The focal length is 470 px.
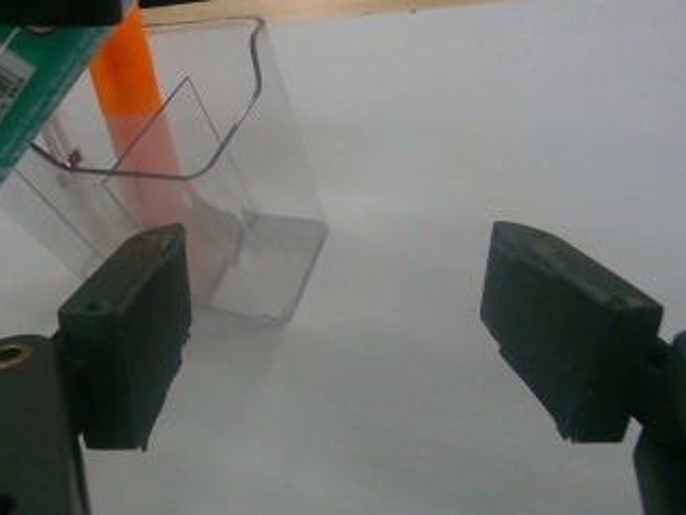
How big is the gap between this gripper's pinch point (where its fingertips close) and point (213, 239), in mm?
60

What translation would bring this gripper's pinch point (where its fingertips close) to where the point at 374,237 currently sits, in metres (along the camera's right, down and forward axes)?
(0.015, -0.016, 0.104)

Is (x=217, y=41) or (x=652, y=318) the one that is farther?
(x=217, y=41)

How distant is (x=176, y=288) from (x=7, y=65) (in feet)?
0.23

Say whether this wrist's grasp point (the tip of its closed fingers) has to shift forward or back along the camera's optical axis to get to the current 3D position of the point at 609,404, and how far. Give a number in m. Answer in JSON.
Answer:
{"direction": "back", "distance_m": 0.037}

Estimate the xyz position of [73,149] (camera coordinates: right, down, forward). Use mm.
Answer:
(-116, -47, 191)

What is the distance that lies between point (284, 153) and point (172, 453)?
12.0 centimetres

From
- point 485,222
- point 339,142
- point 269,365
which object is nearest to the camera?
point 269,365

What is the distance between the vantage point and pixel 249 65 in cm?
16.6

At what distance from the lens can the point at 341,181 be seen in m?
0.24

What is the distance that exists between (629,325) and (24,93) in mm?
133

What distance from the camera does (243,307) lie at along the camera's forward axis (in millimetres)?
196

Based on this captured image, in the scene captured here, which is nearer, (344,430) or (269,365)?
(344,430)

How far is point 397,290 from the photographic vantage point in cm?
19.7

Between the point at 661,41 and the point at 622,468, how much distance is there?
0.23 m

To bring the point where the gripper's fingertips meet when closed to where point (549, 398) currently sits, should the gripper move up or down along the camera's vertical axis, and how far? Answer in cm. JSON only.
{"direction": "down", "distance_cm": 1.8}

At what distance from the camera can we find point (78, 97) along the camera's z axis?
7.19 inches

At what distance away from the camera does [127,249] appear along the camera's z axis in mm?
85

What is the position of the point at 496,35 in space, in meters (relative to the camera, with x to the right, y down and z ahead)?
(0.095, -0.138, 0.298)

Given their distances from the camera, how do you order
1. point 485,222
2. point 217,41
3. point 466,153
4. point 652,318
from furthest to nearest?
point 466,153
point 485,222
point 217,41
point 652,318

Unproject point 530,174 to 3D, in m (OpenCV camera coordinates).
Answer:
(0.086, -0.038, 0.223)

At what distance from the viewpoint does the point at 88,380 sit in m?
0.07

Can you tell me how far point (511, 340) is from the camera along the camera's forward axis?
94 mm

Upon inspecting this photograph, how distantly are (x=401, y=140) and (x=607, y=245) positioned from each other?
112 millimetres

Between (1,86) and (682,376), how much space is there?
0.469ft

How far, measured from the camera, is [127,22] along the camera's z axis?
15.3 centimetres

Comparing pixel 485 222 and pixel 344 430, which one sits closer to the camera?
pixel 344 430
